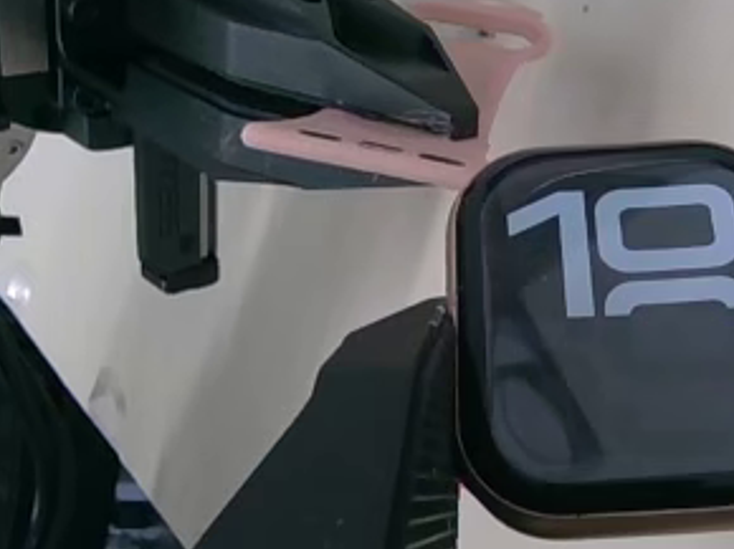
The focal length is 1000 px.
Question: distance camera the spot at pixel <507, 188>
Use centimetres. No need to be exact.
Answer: 10 centimetres.

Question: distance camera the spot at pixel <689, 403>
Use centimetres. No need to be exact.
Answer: 9 centimetres.

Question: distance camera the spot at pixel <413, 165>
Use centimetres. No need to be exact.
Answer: 13 centimetres.

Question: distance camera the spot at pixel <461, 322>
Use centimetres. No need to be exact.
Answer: 10 centimetres.

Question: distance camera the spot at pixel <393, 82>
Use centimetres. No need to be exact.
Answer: 13 centimetres.

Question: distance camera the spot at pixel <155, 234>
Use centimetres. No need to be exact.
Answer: 19 centimetres.

